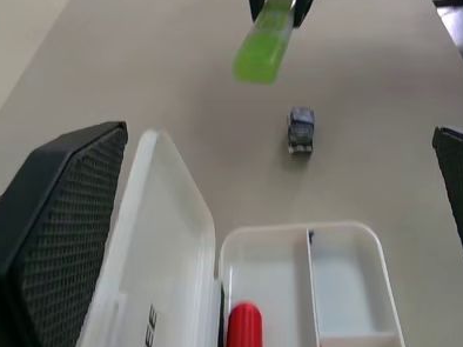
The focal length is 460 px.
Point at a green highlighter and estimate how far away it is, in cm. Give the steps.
Location: (259, 58)
Endpoints: (250, 32), (287, 44)
Size in the image = √((287 − 250)² + (44 − 32)²) = 39 px
Physical size ≈ 2.4 cm
Distance = focal length × physical size / size in the image = 460 × 2.4 / 39 = 28.3 cm
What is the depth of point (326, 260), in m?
0.226
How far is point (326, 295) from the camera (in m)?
0.214
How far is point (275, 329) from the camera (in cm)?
20.6
